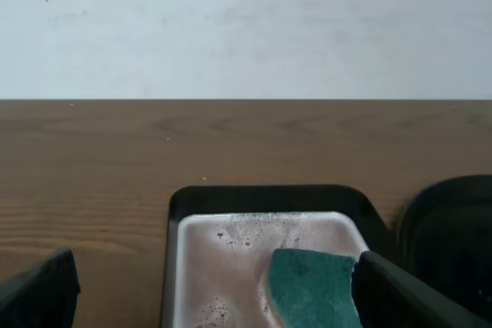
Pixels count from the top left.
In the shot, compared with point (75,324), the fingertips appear higher.
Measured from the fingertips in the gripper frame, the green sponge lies 2.8 inches to the right, 5.0 inches down and 4.2 inches forward.
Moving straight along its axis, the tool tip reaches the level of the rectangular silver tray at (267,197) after 8.4 inches.
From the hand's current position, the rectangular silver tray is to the right.
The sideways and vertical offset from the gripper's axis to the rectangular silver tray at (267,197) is 2.0 inches to the right and 4.8 inches down.
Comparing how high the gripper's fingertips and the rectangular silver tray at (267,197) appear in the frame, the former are lower.
